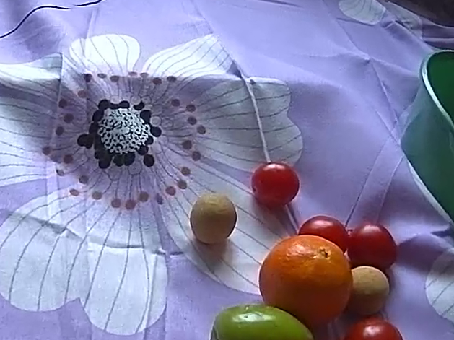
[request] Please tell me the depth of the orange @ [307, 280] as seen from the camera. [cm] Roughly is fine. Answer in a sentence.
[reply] The distance between the lens and the orange @ [307, 280] is 20 cm.
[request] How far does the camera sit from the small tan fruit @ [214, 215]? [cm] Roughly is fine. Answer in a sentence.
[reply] The distance between the lens and the small tan fruit @ [214, 215] is 23 cm.
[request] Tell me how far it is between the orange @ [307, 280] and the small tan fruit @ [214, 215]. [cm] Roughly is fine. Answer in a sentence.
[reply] Measured point to point, the orange @ [307, 280] and the small tan fruit @ [214, 215] are 6 cm apart.
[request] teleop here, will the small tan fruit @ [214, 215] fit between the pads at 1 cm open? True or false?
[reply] false
